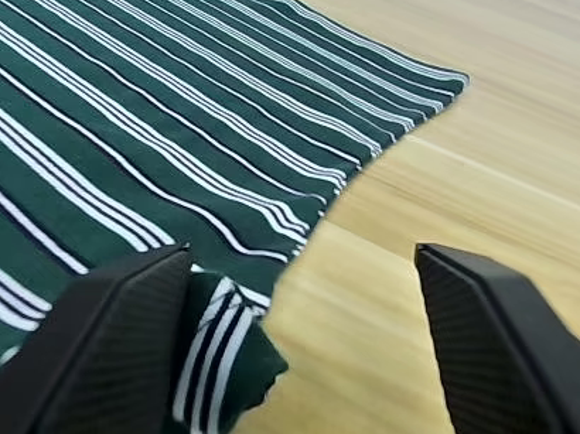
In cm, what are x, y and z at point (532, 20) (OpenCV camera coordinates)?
(22.7, -18.4, 39.3)

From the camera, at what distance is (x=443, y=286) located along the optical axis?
0.08m

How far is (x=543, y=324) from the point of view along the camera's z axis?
0.06m

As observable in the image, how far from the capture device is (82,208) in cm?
13.9

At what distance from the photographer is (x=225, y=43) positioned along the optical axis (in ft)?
0.80

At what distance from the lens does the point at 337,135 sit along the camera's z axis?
19.9 centimetres

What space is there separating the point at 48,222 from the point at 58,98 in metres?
0.07

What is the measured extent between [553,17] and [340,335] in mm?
440

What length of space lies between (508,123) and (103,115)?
0.697 feet

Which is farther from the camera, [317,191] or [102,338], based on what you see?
[317,191]

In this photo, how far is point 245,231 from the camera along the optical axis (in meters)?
0.14

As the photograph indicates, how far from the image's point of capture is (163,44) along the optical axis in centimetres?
22.6

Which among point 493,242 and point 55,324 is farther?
point 493,242

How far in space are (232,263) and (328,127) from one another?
3.73 inches

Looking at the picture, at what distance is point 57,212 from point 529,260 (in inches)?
6.68

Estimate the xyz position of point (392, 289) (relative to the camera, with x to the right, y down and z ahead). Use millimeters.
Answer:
(34, 24, 142)

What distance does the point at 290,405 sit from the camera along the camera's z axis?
10.8cm

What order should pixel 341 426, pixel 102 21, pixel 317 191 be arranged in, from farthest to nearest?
pixel 102 21, pixel 317 191, pixel 341 426

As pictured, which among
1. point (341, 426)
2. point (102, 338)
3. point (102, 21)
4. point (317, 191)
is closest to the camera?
point (102, 338)

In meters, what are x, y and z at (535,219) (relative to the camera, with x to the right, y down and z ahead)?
(0.107, 0.001, 0.184)

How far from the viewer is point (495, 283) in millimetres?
70

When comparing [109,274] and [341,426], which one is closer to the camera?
[109,274]

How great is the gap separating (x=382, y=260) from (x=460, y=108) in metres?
0.14
